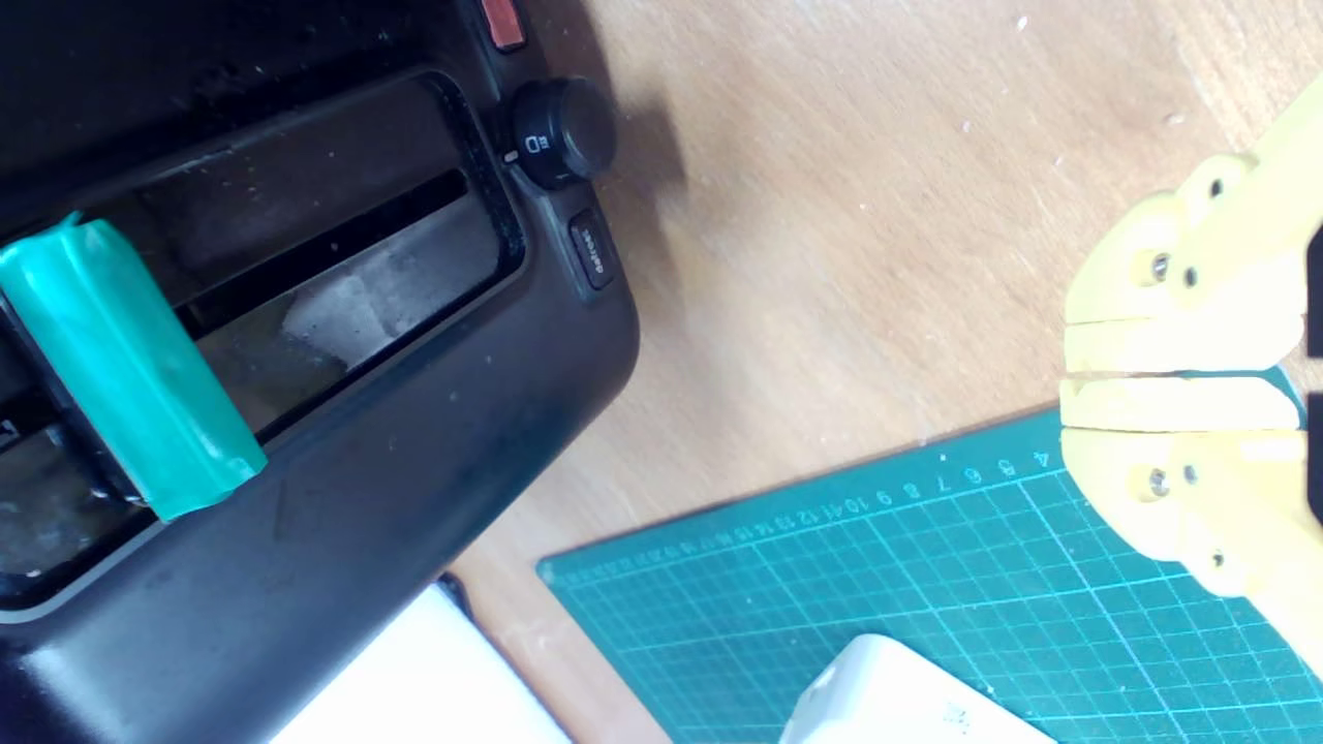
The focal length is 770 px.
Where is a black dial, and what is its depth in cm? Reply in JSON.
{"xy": [562, 106], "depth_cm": 27.6}
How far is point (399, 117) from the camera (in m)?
0.25
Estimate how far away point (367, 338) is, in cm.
23.9
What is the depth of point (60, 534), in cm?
17.3
